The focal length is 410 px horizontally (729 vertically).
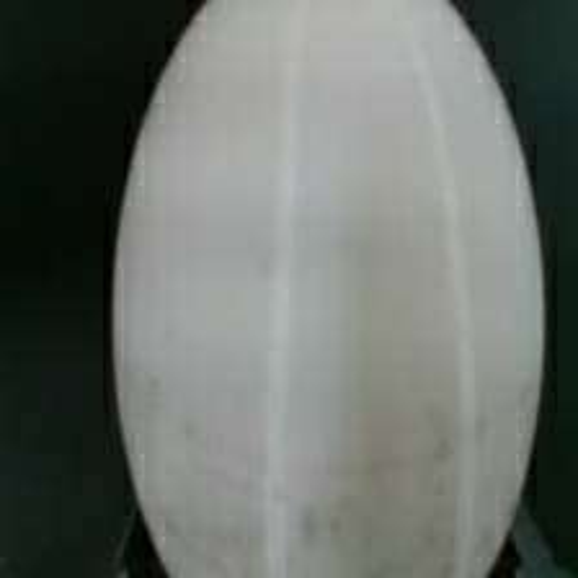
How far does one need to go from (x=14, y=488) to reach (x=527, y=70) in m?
0.141

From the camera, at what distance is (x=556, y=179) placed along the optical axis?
11.7 cm

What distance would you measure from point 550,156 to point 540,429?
6.3 centimetres

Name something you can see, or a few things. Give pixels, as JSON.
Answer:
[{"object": "bulb", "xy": [305, 298]}]

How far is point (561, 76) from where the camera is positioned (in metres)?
0.108

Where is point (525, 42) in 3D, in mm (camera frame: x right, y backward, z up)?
(58, -102, 34)

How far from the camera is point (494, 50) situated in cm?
10.0

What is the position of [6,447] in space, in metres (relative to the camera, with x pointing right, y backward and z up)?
(-0.068, -0.096, -0.022)

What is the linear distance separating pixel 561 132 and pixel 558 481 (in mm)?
89

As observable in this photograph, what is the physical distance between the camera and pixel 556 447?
15.4cm

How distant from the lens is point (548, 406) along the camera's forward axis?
146 millimetres

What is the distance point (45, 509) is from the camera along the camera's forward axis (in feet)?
0.343

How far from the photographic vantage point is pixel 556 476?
0.160m

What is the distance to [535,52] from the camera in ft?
0.341
